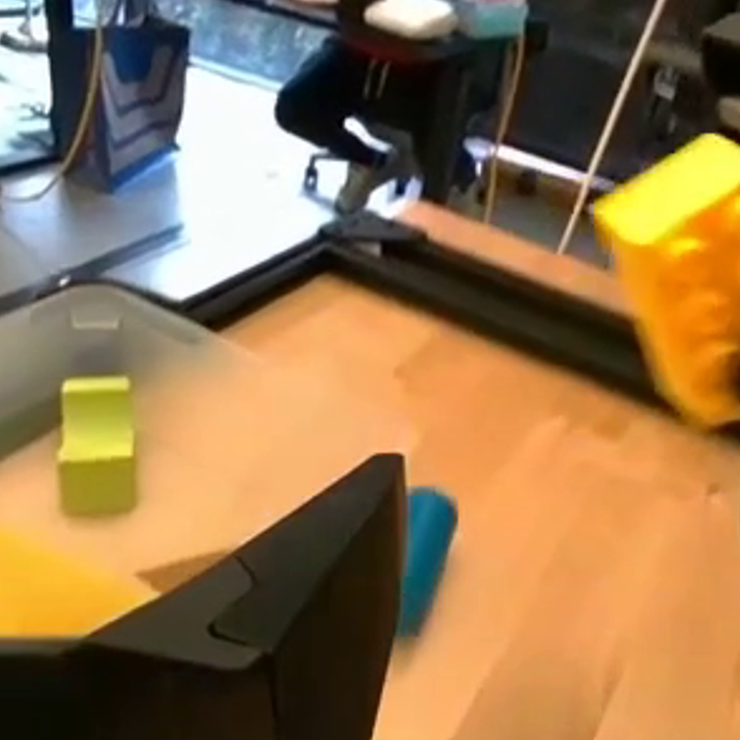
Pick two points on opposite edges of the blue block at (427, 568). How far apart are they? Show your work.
Real size ≈ 5.7 cm
Endpoints: (424, 619), (434, 489)
Size in pixels = √((434 - 424)² + (619 - 489)²) = 130 px
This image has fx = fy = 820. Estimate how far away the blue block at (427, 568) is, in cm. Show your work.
Depth = focal length × real size / size in pixels = 820 × 5.7 / 130 = 36.0 cm
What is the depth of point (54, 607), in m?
0.26
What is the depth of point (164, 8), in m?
2.84
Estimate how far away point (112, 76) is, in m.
2.52
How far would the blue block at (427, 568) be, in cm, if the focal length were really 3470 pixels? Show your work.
Depth = focal length × real size / size in pixels = 3470 × 5.7 / 130 = 152.1 cm
